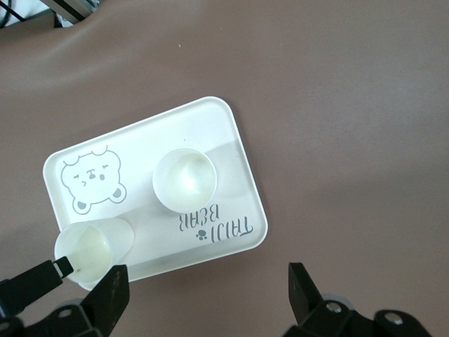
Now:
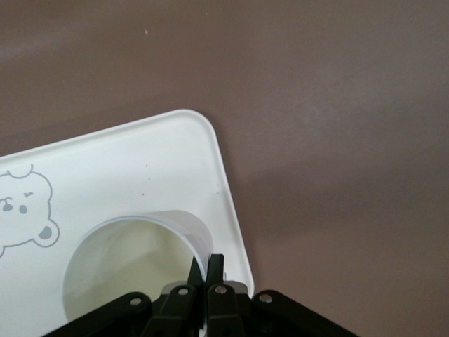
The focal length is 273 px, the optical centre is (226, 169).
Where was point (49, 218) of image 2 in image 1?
[119, 182]
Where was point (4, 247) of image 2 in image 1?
[91, 204]
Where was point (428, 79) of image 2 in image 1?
[395, 56]
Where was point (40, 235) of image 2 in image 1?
[113, 195]
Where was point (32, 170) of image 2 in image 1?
[107, 149]
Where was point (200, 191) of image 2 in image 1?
[224, 155]
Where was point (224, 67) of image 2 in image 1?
[236, 64]
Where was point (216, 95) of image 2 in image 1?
[231, 85]
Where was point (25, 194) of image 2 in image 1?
[103, 166]
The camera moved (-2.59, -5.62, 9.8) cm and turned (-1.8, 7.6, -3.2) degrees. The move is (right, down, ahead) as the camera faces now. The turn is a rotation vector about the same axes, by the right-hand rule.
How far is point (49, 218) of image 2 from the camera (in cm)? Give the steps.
In image 1: (119, 182)
Lens distortion: small
Corrected for the turn = (119, 182) rotated by (1.8, -7.6, 3.2) degrees = (74, 167)
Parallax in y = 167 - 218 = -51 px
Pixels from centre = 167 - 169 = -2 px
Depth = (focal length × move down - pixels from centre × move ahead) / parallax = (273 × (-5.62) - (-2) × 9.8) / (-51) = (-1534.26 - (-19.6)) / (-51) = -1514.66 / (-51) = 29.7 cm
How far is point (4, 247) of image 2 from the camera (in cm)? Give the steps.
In image 1: (91, 204)
Lens distortion: small
Corrected for the turn = (91, 204) rotated by (1.8, -7.6, 3.2) degrees = (41, 189)
Parallax in y = 189 - 247 = -58 px
Pixels from centre = 189 - 169 = 20 px
Depth = (focal length × move down - pixels from centre × move ahead) / parallax = (273 × (-5.62) - 20 × 9.8) / (-58) = (-1534.26 - 196) / (-58) = -1730.26 / (-58) = 29.8 cm
